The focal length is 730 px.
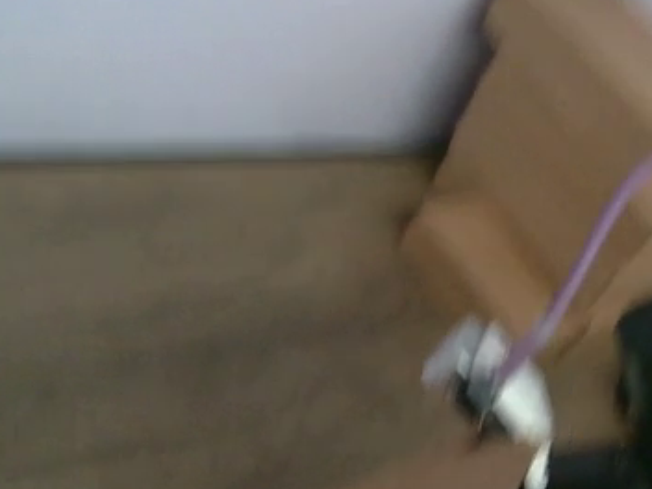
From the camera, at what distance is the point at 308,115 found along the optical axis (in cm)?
83.5

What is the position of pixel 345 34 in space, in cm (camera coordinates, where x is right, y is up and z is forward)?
(2.2, 21.4, 76.7)

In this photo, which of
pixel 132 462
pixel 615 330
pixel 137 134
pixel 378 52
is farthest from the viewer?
pixel 378 52

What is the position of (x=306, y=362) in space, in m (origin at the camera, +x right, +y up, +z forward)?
(-0.016, -0.103, 0.630)

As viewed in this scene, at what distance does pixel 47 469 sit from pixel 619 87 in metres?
0.56

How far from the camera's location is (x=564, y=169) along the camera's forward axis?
701 millimetres

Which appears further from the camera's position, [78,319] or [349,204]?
[349,204]

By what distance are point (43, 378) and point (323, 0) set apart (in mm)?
429

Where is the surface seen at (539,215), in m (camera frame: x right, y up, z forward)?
(0.219, 0.029, 0.730)

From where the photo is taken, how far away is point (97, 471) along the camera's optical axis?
1.650ft

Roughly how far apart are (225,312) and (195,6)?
0.888ft

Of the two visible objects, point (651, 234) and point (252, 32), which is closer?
point (651, 234)

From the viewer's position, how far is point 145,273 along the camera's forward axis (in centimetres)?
64.3

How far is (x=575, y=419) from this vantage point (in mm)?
689

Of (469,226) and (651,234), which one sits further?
(469,226)

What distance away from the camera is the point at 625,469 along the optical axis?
323 millimetres

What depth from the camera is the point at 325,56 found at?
0.78 m

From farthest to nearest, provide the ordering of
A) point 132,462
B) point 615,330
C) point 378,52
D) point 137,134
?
point 378,52
point 137,134
point 132,462
point 615,330

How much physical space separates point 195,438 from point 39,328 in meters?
0.15

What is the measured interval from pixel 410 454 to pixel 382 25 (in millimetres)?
444

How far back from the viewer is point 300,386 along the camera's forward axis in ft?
2.00

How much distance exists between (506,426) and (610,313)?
44.5cm

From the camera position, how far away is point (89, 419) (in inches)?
20.81
